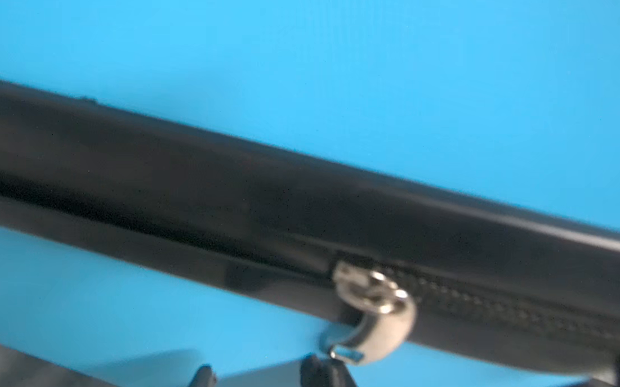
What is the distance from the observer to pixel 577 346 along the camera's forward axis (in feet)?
0.264

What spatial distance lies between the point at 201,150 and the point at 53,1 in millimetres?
36

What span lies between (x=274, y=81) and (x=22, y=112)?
0.046m

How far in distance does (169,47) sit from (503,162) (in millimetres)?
59

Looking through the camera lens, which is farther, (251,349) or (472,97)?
(251,349)

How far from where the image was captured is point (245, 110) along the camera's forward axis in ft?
0.214

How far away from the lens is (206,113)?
66mm

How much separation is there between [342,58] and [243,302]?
63 millimetres

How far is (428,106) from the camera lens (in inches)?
2.45

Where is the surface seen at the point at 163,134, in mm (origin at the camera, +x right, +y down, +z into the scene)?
(-26, -10, 62)

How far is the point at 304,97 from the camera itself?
6.3 cm

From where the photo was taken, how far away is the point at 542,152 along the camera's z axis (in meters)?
0.064

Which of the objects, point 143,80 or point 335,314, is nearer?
point 143,80

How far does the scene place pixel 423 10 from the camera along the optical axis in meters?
0.056

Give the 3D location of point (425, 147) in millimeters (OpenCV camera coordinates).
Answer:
(19, -8, 65)

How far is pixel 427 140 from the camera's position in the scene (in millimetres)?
65

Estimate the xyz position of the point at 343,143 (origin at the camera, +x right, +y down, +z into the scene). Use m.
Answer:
(0.005, -0.008, 0.067)

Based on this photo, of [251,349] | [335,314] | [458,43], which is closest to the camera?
[458,43]

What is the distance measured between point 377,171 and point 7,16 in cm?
7.0

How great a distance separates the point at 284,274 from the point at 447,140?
4.0cm

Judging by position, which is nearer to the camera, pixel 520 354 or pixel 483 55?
pixel 483 55

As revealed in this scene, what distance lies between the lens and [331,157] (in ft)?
0.223

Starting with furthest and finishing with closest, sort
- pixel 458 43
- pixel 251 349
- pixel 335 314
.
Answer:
1. pixel 251 349
2. pixel 335 314
3. pixel 458 43
